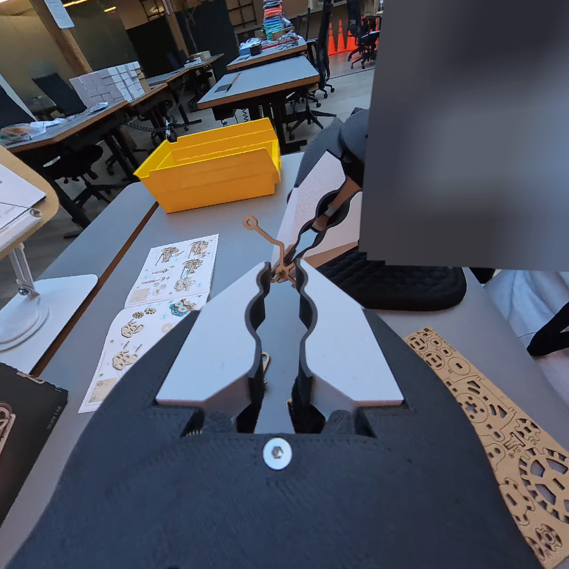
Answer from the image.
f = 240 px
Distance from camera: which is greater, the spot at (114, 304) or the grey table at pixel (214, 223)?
The grey table at pixel (214, 223)
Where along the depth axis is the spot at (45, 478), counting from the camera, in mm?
241 millimetres
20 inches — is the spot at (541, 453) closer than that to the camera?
Yep
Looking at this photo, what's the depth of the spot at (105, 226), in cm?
59.6 centimetres
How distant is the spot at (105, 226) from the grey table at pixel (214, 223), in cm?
30.5 centimetres
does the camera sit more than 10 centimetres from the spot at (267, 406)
Yep
